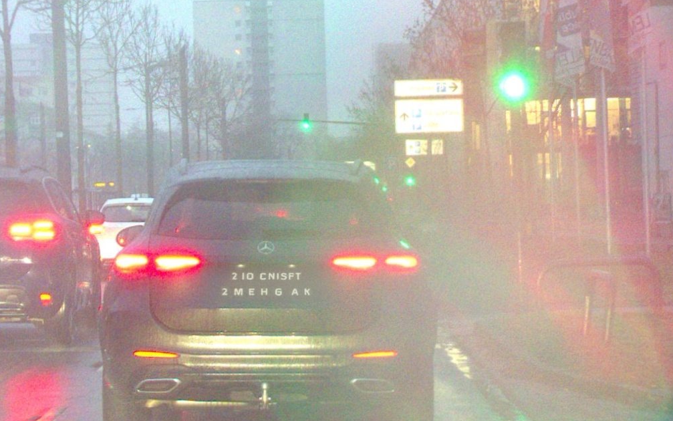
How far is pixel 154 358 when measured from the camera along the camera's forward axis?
11863 millimetres

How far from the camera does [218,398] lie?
11856 millimetres

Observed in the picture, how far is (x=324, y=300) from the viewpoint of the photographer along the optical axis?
11.9m

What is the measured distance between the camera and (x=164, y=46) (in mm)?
11810

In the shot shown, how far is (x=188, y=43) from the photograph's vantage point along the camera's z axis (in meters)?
11.9

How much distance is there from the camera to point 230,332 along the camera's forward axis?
1187 centimetres

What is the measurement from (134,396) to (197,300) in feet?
1.93

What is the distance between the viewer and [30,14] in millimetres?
46536

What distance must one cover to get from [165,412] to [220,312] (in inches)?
23.1

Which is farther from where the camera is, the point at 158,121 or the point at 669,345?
the point at 669,345

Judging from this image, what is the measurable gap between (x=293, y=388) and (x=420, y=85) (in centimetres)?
5522

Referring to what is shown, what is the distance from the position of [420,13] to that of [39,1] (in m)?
22.0

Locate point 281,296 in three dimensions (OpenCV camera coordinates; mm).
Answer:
(-285, 444, 11892)

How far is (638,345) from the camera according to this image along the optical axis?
17755 millimetres

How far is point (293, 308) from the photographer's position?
11889 millimetres

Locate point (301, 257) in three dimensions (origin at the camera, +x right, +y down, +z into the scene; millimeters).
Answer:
(-185, 244, 11914)

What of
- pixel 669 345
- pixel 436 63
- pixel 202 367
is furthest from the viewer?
pixel 436 63

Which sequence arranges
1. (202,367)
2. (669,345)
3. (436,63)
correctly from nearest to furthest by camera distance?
(202,367) → (669,345) → (436,63)

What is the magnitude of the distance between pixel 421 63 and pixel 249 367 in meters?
55.3

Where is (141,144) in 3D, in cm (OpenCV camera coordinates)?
(-101, -34, 1188)

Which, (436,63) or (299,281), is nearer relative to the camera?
(299,281)

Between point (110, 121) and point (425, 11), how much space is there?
5517cm
